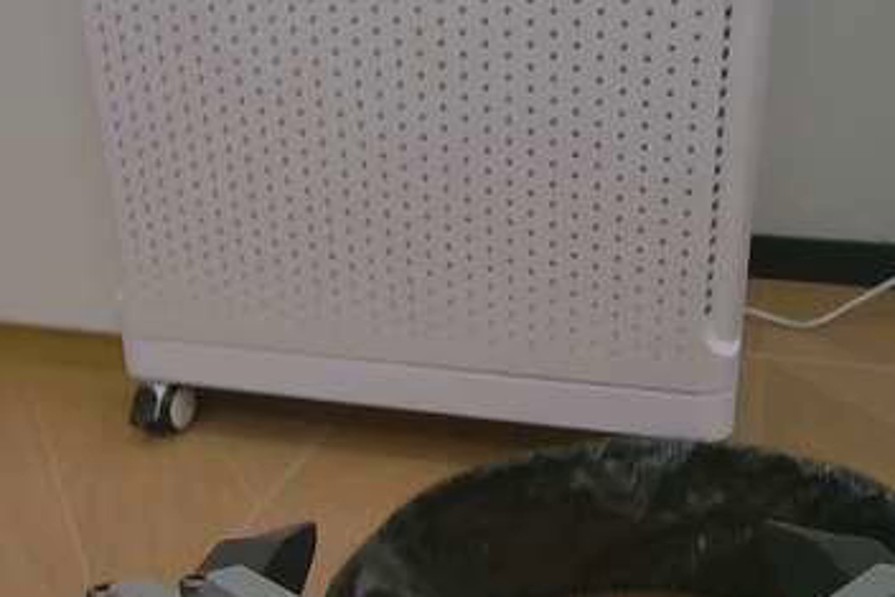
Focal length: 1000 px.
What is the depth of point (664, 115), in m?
0.722
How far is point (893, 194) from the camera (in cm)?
121.3
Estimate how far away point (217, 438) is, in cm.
94.8
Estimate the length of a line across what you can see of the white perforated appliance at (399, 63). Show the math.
Real size: about 53.7 cm
Opposite edges: (92, 63), (764, 63)
Apparent size = 764 - 92 = 672 px
